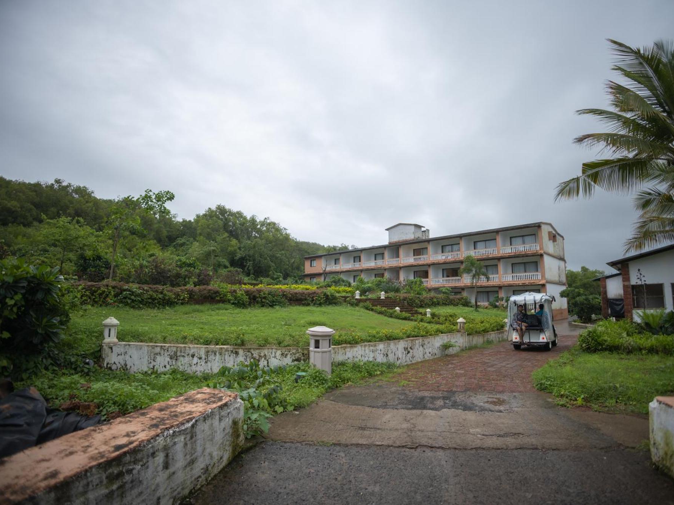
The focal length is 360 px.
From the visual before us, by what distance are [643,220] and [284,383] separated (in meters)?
14.0

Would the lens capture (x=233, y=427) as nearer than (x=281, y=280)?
Yes

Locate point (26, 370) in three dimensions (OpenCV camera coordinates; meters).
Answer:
(-4.28, 1.64, 5.22)

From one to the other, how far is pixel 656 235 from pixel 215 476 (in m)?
16.4

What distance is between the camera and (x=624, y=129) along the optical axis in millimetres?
8842

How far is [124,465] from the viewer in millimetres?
2406

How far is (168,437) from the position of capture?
110 inches

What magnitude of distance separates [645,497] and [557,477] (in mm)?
613

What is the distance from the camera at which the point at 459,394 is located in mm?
6459

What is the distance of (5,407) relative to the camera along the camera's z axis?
3574 mm

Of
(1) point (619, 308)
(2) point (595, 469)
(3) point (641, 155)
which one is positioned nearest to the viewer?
(2) point (595, 469)

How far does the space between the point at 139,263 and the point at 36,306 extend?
552 inches

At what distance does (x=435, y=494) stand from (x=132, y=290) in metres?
13.9

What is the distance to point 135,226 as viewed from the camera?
1852cm

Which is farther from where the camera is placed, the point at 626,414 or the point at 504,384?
the point at 504,384

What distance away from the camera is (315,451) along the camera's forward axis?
12.6 ft

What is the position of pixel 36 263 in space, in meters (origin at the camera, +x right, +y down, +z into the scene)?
(-5.01, 0.19, 6.30)

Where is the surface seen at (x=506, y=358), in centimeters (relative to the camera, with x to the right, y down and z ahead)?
(534, 337, 1118)

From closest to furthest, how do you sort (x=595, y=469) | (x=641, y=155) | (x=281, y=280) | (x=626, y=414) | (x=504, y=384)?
(x=595, y=469), (x=626, y=414), (x=504, y=384), (x=641, y=155), (x=281, y=280)

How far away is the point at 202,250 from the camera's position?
1527 inches

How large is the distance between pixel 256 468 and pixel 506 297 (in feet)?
97.3

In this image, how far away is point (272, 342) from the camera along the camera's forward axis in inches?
330
